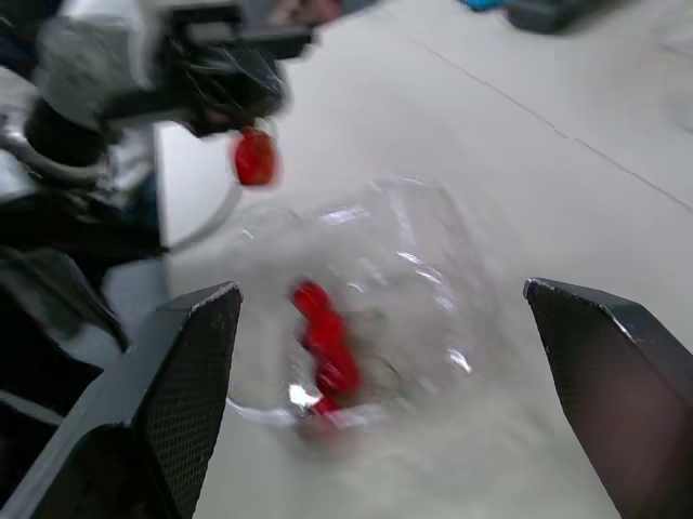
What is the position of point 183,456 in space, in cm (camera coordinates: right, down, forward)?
(-2.6, 3.1, 6.6)

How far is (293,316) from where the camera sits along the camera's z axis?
329mm

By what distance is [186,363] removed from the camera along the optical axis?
0.069 metres

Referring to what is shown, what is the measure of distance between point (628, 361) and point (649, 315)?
0.011 meters

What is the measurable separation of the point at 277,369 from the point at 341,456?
0.080 meters

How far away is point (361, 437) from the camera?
25.0cm

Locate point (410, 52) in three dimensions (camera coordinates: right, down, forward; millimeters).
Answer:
(87, -280, 572)

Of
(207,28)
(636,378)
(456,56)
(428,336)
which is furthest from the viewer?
(456,56)

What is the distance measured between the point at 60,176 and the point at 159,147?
0.979 ft

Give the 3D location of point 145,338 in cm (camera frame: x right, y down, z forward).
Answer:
(-3.2, 1.3, 6.8)

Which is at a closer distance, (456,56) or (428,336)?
(428,336)

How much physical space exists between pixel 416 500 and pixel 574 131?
334 mm

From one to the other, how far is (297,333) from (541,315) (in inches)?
9.40

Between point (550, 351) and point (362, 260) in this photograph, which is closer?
point (550, 351)

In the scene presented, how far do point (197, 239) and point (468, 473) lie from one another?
13.06 inches

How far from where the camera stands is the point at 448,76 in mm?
505

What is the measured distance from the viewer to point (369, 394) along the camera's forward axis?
26.6cm

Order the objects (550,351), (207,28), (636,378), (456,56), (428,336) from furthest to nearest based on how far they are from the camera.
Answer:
1. (456,56)
2. (428,336)
3. (207,28)
4. (550,351)
5. (636,378)

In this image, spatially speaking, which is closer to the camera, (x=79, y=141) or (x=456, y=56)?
(x=79, y=141)

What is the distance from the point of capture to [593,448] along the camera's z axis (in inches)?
2.95

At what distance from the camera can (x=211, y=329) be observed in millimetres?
81

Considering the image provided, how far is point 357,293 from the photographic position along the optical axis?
32.5 centimetres

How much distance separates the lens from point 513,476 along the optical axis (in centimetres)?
21.5
